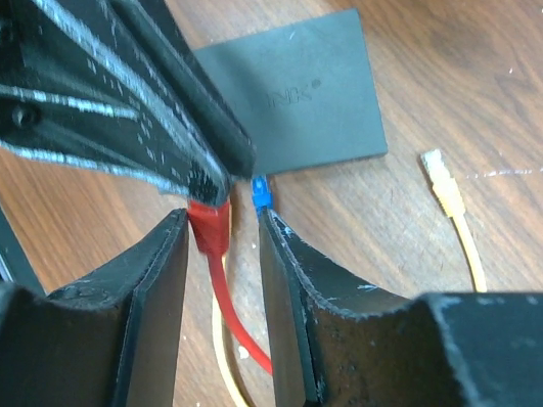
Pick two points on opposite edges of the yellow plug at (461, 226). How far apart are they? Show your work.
Actual size ≈ 9.1 cm
Opposite edges: (429, 151), (486, 285)
Size in the image = √((486 - 429)² + (285 - 151)²) = 146 px
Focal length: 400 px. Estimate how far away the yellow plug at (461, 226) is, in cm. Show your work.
Depth = focal length × actual size / size in the image = 400 × 9.1 / 146 = 24.9 cm
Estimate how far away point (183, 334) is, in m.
0.30
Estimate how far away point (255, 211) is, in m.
0.29
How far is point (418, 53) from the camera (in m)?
0.28
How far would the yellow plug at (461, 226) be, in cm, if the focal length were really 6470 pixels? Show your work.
Depth = focal length × actual size / size in the image = 6470 × 9.1 / 146 = 403.3 cm
